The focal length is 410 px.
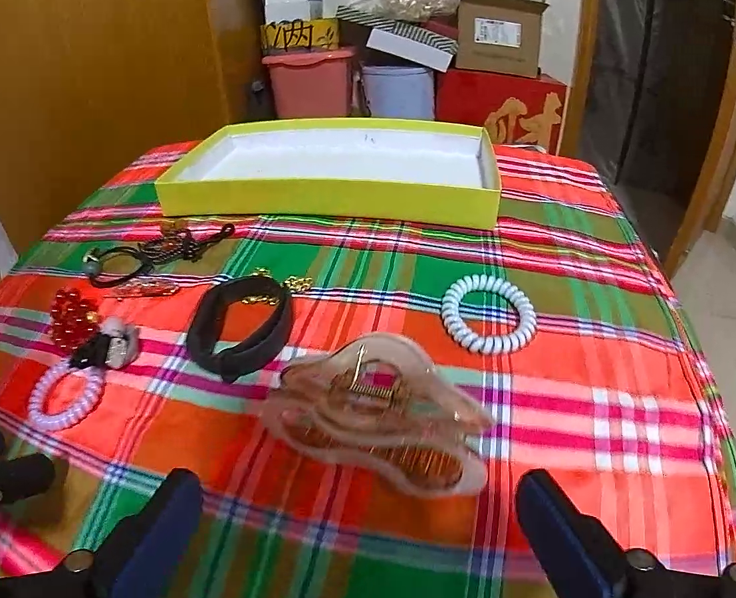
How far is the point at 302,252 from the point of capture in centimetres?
27.5

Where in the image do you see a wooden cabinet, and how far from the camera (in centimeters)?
[80,64], 61.1 centimeters

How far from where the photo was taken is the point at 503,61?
98.4cm

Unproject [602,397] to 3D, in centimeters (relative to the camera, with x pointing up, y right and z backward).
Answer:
(-4.5, 11.9, -17.9)

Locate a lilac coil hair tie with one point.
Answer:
(64, 397)

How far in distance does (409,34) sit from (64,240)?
0.918 meters

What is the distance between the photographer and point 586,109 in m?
1.425

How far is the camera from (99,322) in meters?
0.231

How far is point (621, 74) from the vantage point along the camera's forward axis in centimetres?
127.9

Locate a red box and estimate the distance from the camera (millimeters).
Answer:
(505, 107), 1067 millimeters

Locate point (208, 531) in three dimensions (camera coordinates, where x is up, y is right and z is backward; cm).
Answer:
(-9.1, -6.4, -13.5)

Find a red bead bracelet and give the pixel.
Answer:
(71,313)

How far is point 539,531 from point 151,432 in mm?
172

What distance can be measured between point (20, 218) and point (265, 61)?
806mm

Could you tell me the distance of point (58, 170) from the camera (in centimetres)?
77.6

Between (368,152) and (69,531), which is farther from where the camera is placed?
(368,152)

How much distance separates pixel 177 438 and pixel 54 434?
84 millimetres

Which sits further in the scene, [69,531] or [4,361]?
[4,361]

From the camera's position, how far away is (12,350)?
21.6 centimetres

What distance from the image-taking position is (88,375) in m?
0.195

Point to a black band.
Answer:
[243, 326]

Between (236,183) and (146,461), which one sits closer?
(146,461)

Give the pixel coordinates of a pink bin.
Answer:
[306, 80]
